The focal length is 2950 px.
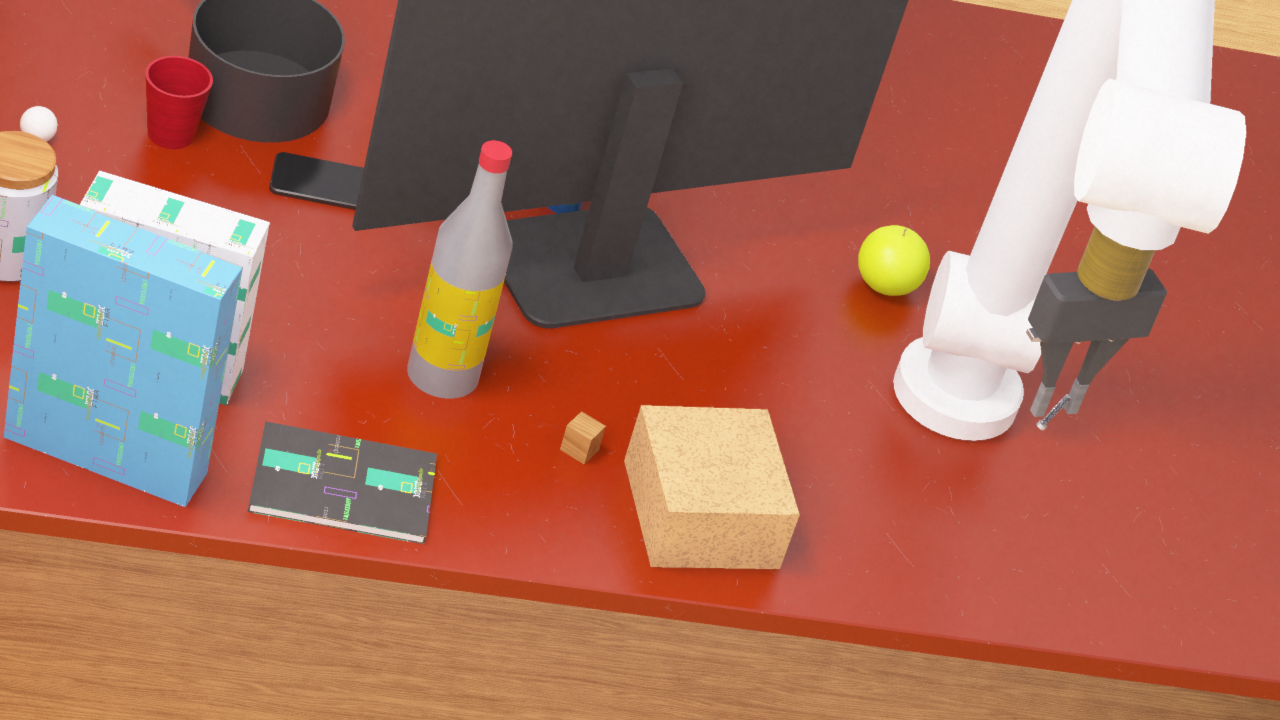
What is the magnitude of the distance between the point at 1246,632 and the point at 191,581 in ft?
4.665

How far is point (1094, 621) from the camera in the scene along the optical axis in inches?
118.86

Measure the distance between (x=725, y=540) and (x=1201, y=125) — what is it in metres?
0.712

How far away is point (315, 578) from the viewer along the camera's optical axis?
3859 mm

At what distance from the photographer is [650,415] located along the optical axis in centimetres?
297.8

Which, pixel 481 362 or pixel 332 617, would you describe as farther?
pixel 332 617

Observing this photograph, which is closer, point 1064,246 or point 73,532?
point 73,532

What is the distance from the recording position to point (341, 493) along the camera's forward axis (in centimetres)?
290.0

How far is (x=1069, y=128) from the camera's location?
9.578 feet

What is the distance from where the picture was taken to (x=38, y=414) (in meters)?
2.836

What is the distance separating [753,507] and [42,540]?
1.256 meters

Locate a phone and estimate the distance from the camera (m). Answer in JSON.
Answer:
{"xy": [316, 180], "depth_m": 3.249}

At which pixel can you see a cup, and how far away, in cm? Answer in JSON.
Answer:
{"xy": [175, 100], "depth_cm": 318.9}

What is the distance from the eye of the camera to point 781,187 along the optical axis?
11.288 ft

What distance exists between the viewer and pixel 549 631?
3.882 m

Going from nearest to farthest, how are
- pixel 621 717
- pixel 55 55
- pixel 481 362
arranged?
pixel 481 362
pixel 55 55
pixel 621 717

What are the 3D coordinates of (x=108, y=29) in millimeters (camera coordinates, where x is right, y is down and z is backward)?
(-609, -379, -3379)

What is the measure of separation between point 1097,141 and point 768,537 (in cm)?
63.5

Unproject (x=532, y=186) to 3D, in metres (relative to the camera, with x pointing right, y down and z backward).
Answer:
(-0.114, -0.184, -3.119)
